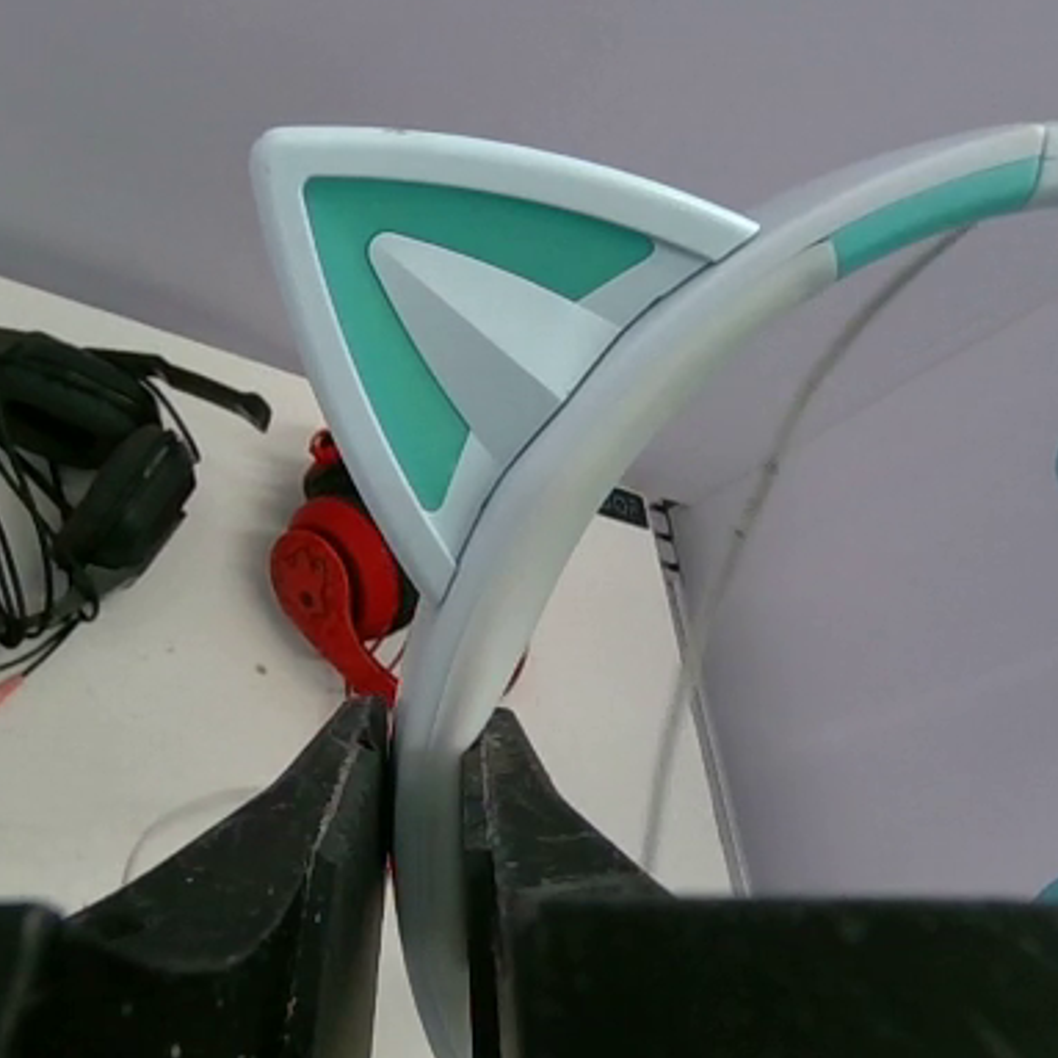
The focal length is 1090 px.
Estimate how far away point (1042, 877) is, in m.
0.715
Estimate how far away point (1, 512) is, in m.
0.545
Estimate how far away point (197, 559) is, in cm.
62.1
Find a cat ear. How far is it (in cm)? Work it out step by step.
Position in the image: (437, 266)
Opposite edges: (268, 134), (570, 393)
Size in pixels = √((570 − 268)² + (393 − 134)²) = 398 px
Real size ≈ 4.1 cm
Distance from the camera = focal length × real size ÷ size in pixels = 1090 × 4.1 ÷ 398 = 11.2 cm
